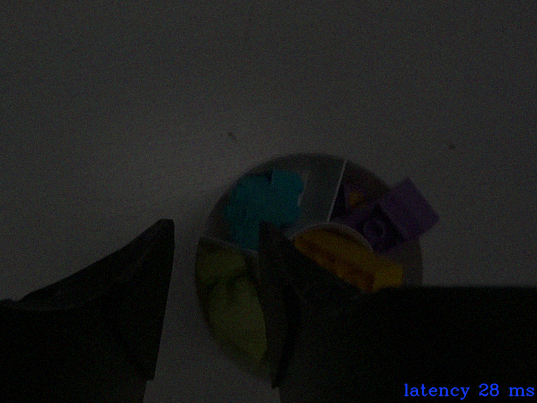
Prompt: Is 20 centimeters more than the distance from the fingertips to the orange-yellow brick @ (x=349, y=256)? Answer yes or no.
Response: Yes.

